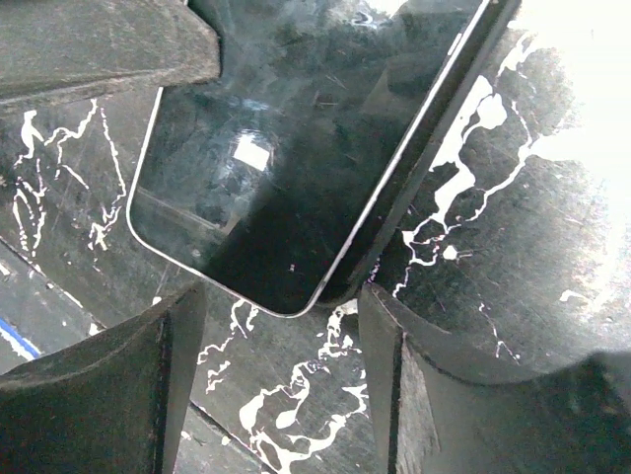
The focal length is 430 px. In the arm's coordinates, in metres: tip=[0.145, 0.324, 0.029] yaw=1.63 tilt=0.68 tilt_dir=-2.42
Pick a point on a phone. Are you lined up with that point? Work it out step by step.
Phone: pixel (276, 142)
Spot straight below the gripper: (279, 292)
Offset right in the image ≈ 0.006 m
Offset up in the image ≈ 0.053 m
Image right, in the arm's axes = (cos(yaw), sin(yaw)) = (cos(1.63), sin(1.63)) = (-0.059, 0.998)
Image up, in the arm's axes = (-sin(yaw), cos(yaw)) = (-0.998, -0.059)
Move = offset right × image right + offset up × image up = 0.006 × (-0.059, 0.998) + 0.053 × (-0.998, -0.059) = (-0.053, 0.003) m
New position = tip + move = (0.145, 0.324) + (-0.053, 0.003) = (0.092, 0.327) m
Distance to move = √((-0.053)² + 0.003²) = 0.053 m
Lined up (within 0.02 m)? 0.053 ≥ 0.02, so no
